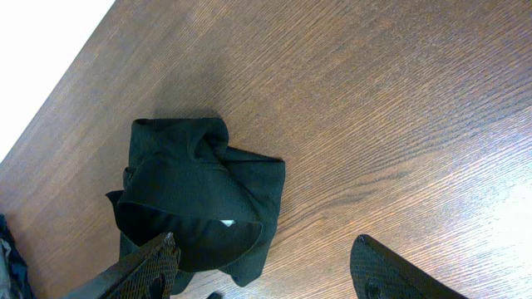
By how much should the gripper move forward to bring its tips level with the dark cloth at (198, 183)? In centimeters, please. Digits only.
Answer: 18.6
How far across, left or right, is the dark cloth at (198, 183) from the jaws? In centimeters, please. Digits only. Count left as positive.
Answer: 7.4
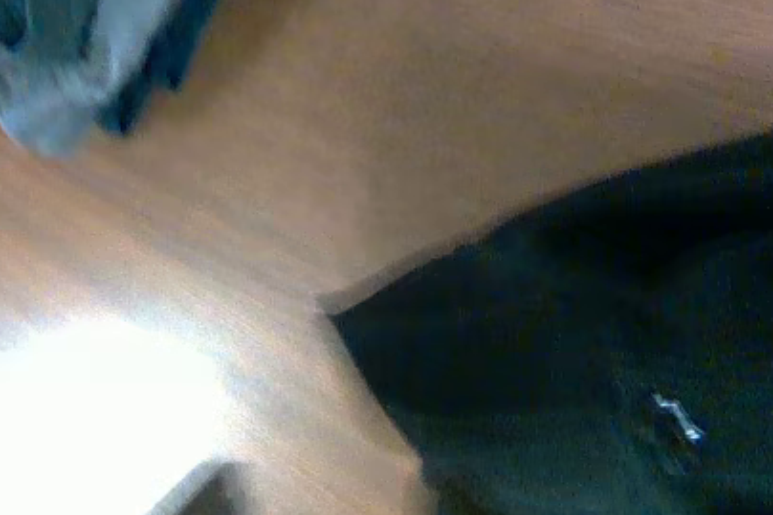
By how much should the gripper move forward to bring its tips level with the dark cloth at (647, 370)? In centimeters, please. Digits only.
Answer: 12.6
How far across, left or right, is the dark cloth at (647, 370) from the jaws? In centimeters, please. Digits only. Positive means left.
Answer: -12.0
